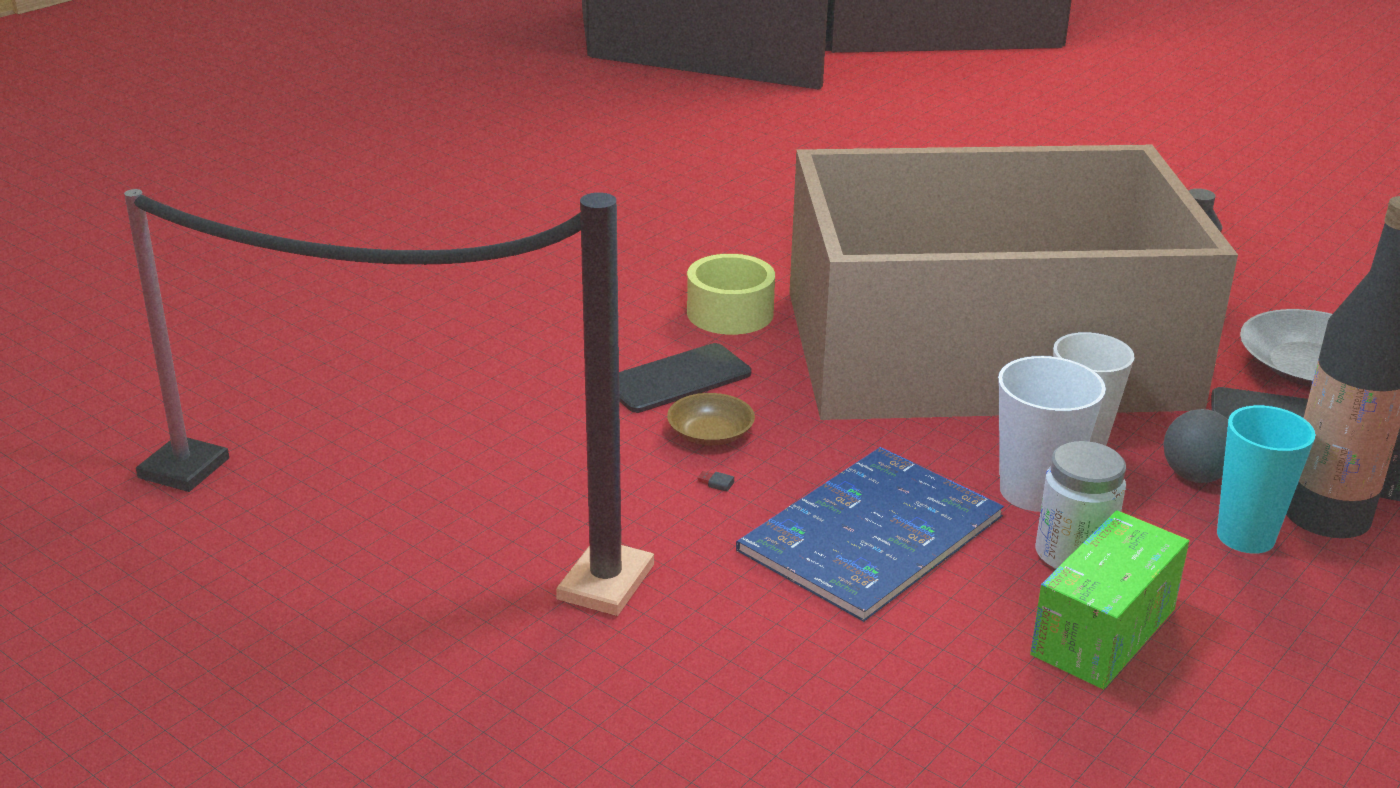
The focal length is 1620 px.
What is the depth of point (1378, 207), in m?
1.994
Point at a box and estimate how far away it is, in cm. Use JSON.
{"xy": [1108, 598], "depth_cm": 121.7}
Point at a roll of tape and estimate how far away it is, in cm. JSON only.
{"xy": [730, 304], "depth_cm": 168.0}
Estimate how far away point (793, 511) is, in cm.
141.0
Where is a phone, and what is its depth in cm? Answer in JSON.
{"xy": [680, 377], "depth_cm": 160.7}
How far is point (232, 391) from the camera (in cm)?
158.8
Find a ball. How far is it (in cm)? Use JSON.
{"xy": [1197, 445], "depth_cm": 143.7}
